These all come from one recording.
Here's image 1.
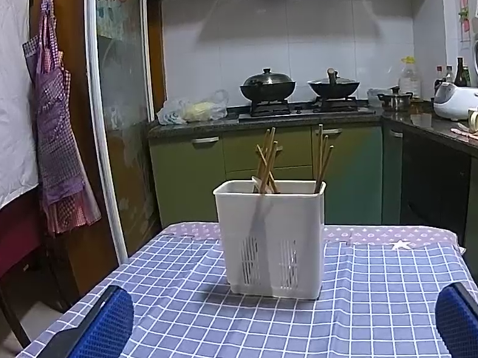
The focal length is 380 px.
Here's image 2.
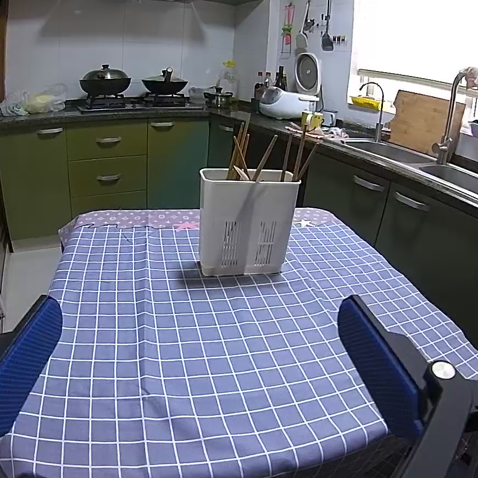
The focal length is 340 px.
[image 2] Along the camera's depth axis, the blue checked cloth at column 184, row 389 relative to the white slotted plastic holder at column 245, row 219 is closer.
